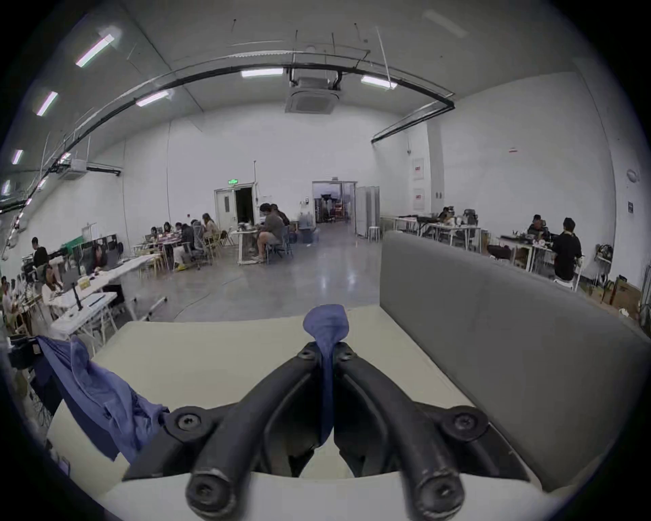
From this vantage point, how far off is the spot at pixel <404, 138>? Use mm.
Somewhere near 6777 mm.

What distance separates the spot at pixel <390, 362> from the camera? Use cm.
About 75.6 cm from the camera.

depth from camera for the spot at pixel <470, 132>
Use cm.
436.0 cm or so.

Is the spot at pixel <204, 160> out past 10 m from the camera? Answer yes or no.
No.

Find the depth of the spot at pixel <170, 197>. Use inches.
Roughly 206.8 in from the viewpoint.

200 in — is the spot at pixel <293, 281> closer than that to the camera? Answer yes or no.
Yes.

